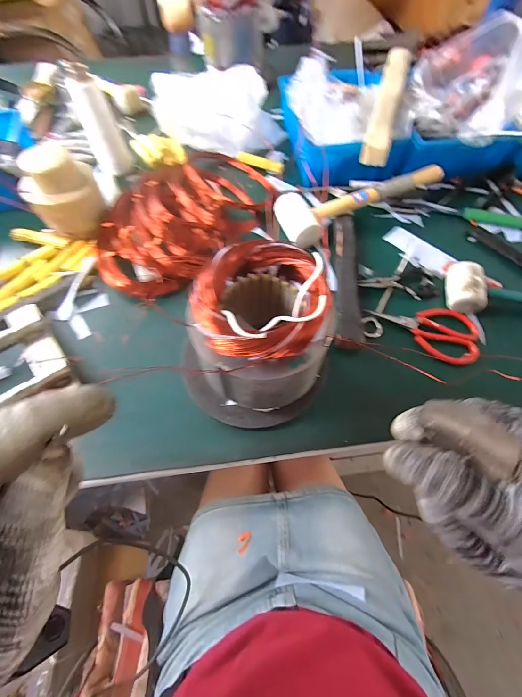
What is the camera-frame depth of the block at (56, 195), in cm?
52.9
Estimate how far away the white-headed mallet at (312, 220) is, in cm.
57.9
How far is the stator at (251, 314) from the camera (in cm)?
35.1
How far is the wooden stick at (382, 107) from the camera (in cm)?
59.5
